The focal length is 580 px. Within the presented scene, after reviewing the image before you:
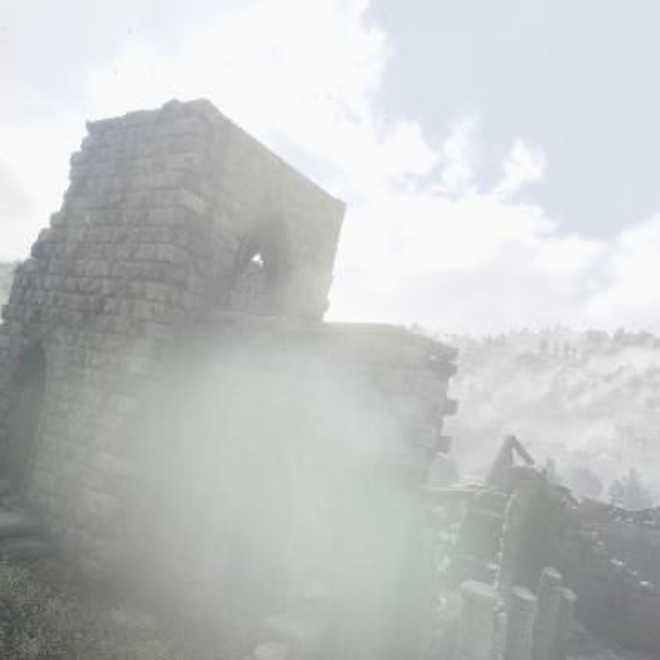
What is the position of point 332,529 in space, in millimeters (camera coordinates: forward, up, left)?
(10258, -3563, -48)

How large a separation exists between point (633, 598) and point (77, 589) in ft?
64.0

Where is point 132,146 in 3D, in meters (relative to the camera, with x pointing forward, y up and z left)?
(14.17, 4.34, 4.71)

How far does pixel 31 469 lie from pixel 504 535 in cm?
1800

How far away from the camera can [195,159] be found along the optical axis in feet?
42.2

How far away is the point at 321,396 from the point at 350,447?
1163 millimetres

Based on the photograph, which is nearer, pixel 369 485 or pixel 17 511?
pixel 369 485

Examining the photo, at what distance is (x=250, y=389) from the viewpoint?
12.0 metres

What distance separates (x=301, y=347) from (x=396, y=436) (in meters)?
2.76

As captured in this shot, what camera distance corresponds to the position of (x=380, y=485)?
10.0m

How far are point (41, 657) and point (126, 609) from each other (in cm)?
252

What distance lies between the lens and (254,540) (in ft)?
49.3

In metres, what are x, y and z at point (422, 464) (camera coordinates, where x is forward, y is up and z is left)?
(9.64, -2.25, -1.54)

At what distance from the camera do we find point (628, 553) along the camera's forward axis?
87.6 ft

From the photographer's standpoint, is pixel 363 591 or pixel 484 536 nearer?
pixel 363 591

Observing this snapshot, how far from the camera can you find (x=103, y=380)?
42.2ft

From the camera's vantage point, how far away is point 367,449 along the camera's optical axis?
33.4ft

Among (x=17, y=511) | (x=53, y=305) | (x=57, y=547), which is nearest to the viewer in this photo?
(x=57, y=547)

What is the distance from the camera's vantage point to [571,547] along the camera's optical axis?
22452 mm

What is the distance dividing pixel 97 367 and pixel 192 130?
562cm

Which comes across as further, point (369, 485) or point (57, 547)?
point (57, 547)

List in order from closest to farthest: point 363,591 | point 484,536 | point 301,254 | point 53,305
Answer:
point 363,591
point 53,305
point 301,254
point 484,536

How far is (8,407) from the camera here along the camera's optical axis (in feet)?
48.7
